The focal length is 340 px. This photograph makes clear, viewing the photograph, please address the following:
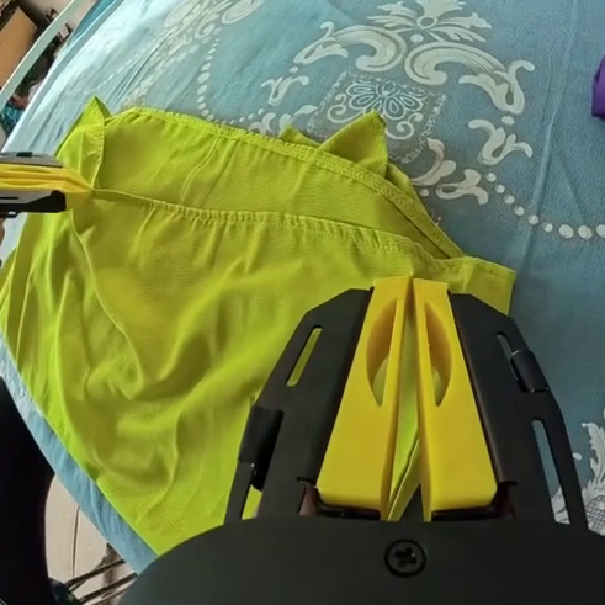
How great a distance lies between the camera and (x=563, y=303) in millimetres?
217

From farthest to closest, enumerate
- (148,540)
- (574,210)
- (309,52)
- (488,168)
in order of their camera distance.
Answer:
(309,52) > (148,540) > (488,168) > (574,210)

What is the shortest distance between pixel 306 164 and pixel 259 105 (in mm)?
150

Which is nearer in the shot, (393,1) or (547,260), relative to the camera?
(547,260)

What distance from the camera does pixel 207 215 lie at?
37.3cm

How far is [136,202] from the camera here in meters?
0.42

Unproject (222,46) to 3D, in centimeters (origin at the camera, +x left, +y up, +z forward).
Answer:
(15.8, 40.4, 47.5)

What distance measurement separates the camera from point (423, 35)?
326 millimetres

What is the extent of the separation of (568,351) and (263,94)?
44.8cm

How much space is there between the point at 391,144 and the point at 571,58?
247mm

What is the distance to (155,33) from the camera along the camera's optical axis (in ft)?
1.97

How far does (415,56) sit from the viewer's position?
1.066ft

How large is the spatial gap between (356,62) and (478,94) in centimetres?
15.7

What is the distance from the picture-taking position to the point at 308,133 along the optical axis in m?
0.36

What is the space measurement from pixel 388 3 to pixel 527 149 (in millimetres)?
311

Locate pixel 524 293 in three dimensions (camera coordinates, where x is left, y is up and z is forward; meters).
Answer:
(-0.173, 0.006, 0.232)

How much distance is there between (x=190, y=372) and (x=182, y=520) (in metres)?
0.15

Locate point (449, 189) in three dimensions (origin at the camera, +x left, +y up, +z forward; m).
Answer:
(-0.128, 0.103, 0.279)

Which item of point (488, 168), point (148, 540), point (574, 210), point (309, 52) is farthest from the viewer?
point (309, 52)

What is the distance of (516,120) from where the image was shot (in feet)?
0.86

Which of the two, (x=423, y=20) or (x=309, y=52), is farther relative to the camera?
(x=309, y=52)

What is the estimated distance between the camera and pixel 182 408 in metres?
0.33

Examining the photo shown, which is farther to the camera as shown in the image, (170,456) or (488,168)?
(170,456)
